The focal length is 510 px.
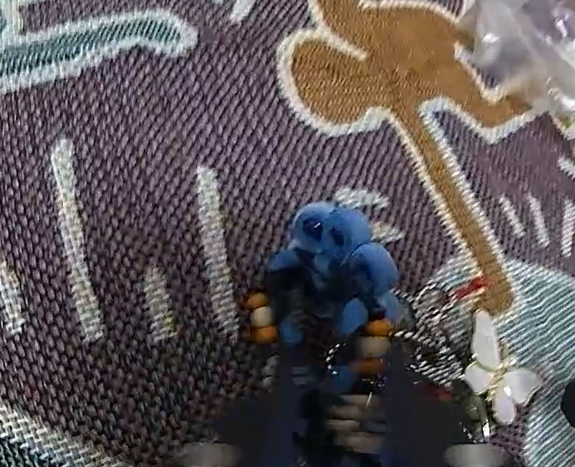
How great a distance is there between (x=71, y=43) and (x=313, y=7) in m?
0.106

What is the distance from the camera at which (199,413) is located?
0.430 ft

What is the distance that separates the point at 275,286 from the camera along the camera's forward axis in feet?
0.466

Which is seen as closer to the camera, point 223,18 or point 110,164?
point 110,164

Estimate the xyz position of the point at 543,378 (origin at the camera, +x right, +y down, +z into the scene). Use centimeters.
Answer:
(9.8, 5.7, 17.4)

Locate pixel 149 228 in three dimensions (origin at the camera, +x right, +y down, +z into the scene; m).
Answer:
(-0.041, -0.001, 0.147)

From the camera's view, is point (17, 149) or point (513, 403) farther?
point (513, 403)

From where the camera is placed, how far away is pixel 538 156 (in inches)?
8.88

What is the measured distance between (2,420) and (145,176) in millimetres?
83

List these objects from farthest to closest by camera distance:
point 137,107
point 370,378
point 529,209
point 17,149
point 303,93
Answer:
point 529,209 → point 303,93 → point 137,107 → point 17,149 → point 370,378

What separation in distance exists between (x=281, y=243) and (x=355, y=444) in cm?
6.7

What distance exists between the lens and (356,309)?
124mm

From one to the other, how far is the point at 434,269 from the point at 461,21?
15.2 cm

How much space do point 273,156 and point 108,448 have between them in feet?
0.348

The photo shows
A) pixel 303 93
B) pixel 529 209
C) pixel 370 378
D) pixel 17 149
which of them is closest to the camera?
pixel 370 378

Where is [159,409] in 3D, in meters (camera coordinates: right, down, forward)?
(-0.034, 0.046, 0.128)

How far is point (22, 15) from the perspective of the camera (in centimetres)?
15.8

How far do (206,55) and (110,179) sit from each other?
6.1 centimetres

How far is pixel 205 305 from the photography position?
14.4cm

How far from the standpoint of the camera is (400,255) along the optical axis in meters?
0.174

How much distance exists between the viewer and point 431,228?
0.183m

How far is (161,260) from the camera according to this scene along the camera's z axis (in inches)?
5.69

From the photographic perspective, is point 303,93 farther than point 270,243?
Yes
